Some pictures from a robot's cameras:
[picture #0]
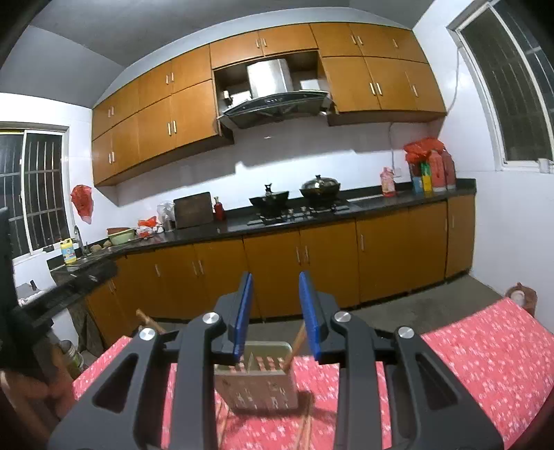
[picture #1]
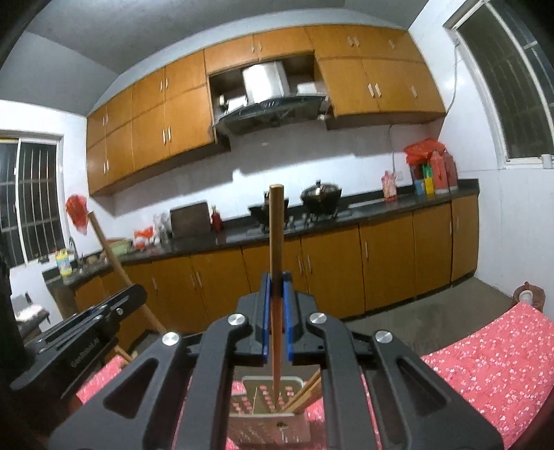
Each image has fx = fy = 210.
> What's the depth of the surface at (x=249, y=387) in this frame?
Estimated at 23 cm.
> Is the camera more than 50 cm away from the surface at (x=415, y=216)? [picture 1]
yes
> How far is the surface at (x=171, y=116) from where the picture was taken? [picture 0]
About 149 cm.
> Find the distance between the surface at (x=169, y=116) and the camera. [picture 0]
Close to 149 cm.
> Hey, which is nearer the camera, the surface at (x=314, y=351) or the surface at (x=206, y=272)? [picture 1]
The surface at (x=314, y=351), it seems.
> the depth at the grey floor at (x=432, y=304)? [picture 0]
I'd say 119 cm.
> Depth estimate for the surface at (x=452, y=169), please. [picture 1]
134 cm.
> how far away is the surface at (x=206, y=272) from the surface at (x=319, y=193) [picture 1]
~96 cm
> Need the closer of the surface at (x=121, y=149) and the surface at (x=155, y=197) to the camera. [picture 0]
It's the surface at (x=121, y=149).
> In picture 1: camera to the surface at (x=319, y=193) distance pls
Roughly 146 cm from the viewpoint.
